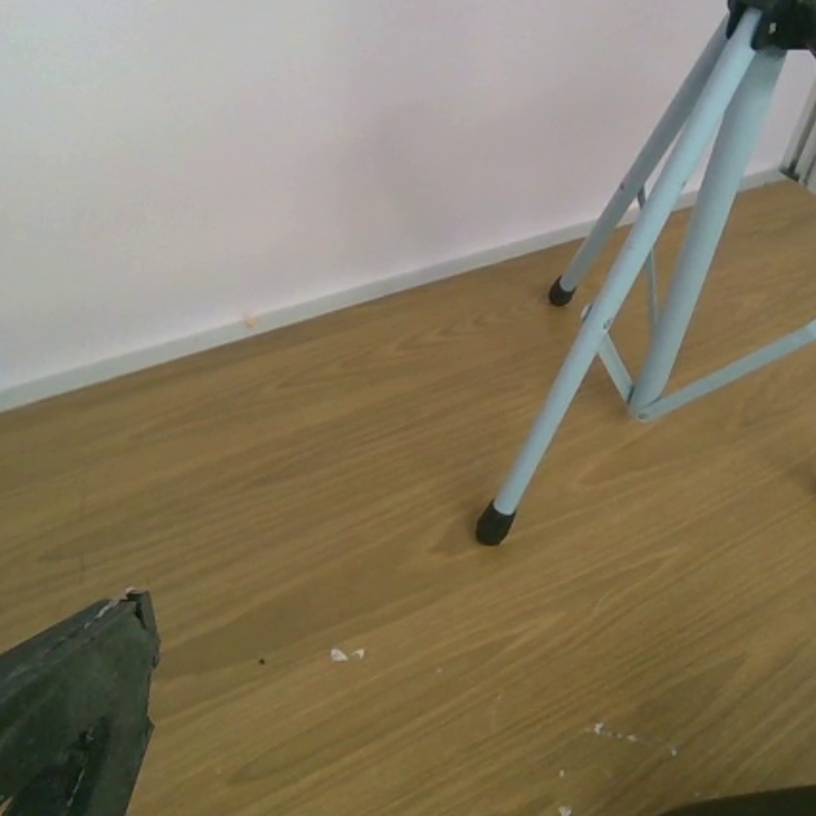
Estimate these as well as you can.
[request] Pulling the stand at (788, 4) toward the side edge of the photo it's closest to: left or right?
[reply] right
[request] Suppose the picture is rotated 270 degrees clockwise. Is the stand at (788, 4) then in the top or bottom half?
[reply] top
